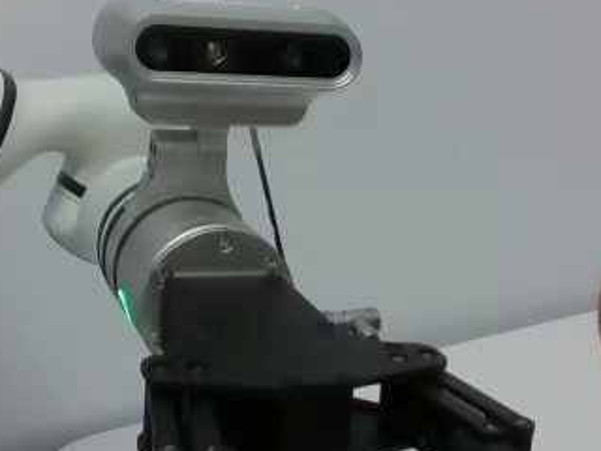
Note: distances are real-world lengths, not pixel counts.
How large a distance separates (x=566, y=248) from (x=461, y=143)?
113mm

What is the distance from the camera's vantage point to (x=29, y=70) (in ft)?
2.600

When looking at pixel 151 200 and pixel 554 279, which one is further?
pixel 554 279

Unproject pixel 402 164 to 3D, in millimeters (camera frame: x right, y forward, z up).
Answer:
(75, 832, 45)

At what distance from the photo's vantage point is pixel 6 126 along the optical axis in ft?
1.693

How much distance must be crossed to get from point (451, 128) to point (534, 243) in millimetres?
107

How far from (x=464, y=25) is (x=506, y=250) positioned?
0.169 meters

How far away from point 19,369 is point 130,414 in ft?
0.281

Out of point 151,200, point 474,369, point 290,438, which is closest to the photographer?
point 290,438

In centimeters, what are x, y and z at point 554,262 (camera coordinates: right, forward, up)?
(18.9, 85.4, -2.7)

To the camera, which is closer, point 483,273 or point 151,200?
point 151,200

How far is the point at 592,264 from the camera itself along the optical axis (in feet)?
2.812

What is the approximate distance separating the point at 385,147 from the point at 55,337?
0.274 metres

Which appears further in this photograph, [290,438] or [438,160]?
[438,160]

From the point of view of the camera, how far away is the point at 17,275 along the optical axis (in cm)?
79.7

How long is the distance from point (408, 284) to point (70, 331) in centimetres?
25.0

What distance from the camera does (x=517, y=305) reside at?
0.856 meters

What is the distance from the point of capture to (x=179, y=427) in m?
0.331

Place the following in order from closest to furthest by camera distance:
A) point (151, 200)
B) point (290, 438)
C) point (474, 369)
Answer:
1. point (290, 438)
2. point (151, 200)
3. point (474, 369)

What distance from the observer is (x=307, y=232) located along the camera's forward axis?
2.735 ft

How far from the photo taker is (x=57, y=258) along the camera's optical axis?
0.800 meters

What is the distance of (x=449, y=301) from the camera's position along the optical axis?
0.852 meters

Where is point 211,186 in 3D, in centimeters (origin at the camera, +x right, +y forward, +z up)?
(-3.8, 47.6, 1.6)
